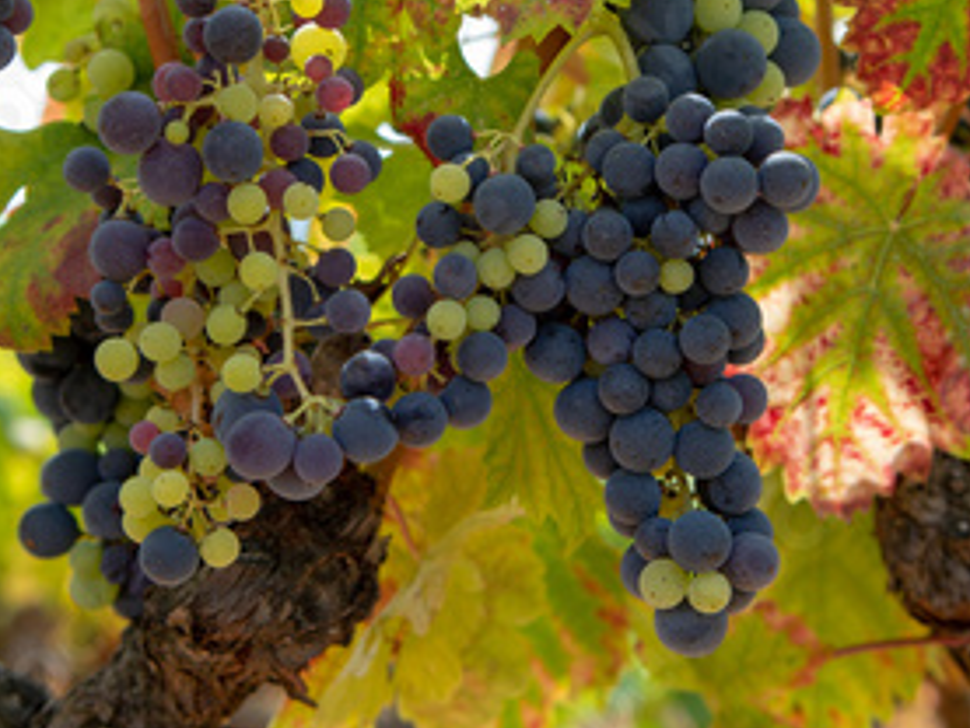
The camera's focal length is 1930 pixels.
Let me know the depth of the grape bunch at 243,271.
Measured from the camera, the grape bunch at 243,271 is 44 centimeters away.

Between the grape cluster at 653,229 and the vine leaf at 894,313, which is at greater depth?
Of the two, the grape cluster at 653,229 and the vine leaf at 894,313, the farther is the vine leaf.

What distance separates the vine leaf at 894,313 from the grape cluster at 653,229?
Taking depth into account, the vine leaf at 894,313 and the grape cluster at 653,229 are 13 centimeters apart.

